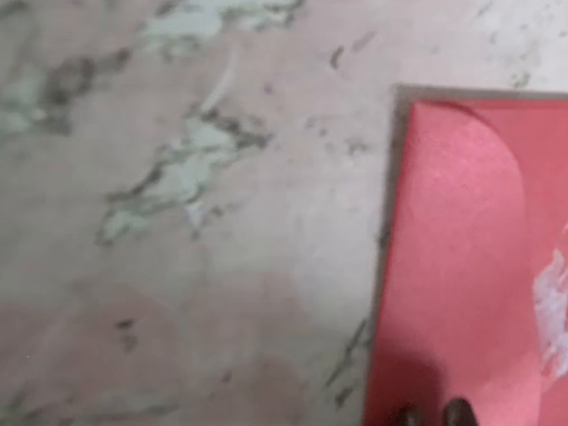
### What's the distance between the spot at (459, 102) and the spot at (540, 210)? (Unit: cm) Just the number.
3

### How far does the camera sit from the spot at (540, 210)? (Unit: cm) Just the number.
9

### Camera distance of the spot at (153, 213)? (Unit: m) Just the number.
0.07

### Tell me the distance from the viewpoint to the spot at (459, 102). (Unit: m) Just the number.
0.08

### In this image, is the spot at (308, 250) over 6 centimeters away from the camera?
Yes

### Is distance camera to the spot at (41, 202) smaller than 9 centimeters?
Yes

